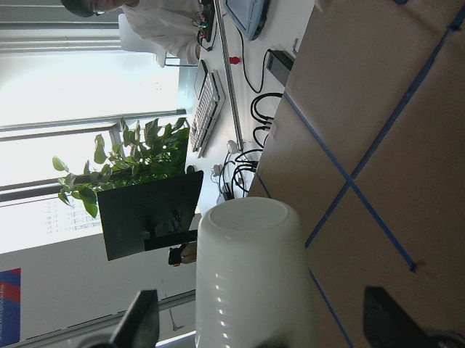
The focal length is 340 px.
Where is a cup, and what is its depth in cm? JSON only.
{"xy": [251, 275], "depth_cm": 19.4}
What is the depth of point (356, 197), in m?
0.533
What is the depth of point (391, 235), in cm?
47.8
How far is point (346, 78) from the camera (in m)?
0.511
